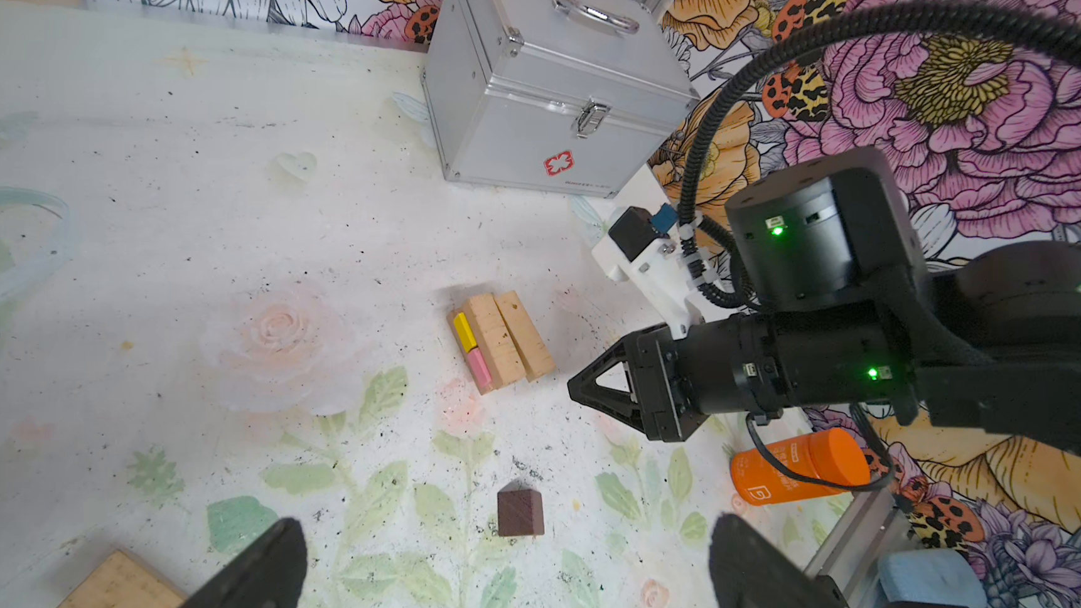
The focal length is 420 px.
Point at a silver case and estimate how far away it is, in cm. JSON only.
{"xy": [520, 66], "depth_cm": 37.1}
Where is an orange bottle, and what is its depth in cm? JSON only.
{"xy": [825, 455], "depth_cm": 38.1}
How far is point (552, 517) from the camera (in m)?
0.35
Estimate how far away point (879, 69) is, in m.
0.50
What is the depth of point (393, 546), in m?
0.29
